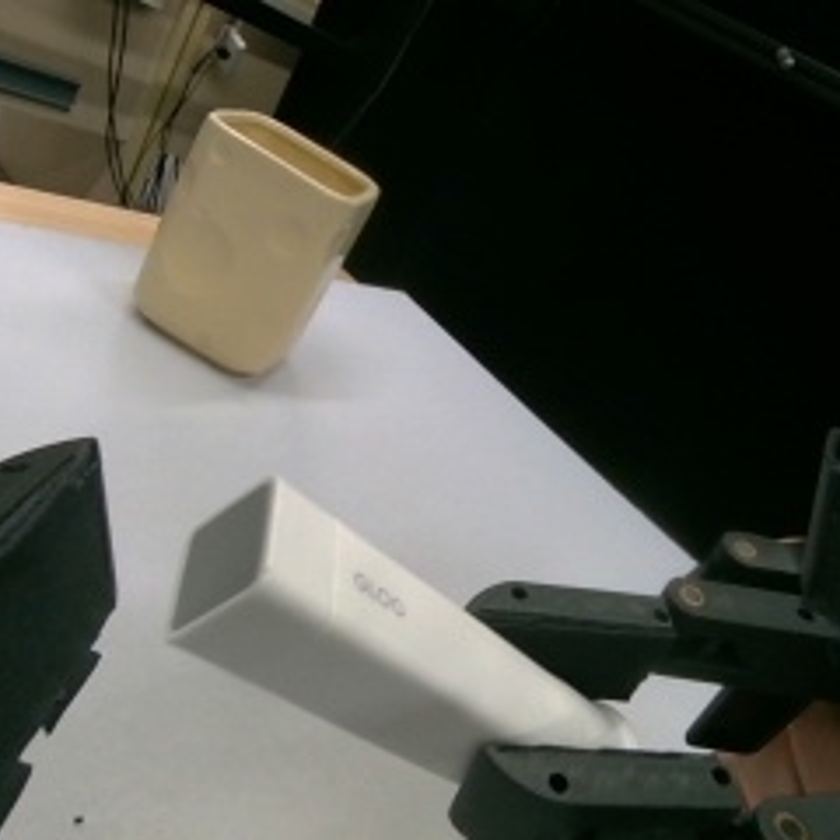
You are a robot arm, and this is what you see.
1. Once the photo is flipped top to bottom, which side of the frame holds the cup, left or right?
left
2. Suppose the lens faces north horizontally: is the cup more to the west or east of the image centre?
west
3. Does the cup fall short of being as close to the camera as the smooth white plastic tube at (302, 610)?
yes
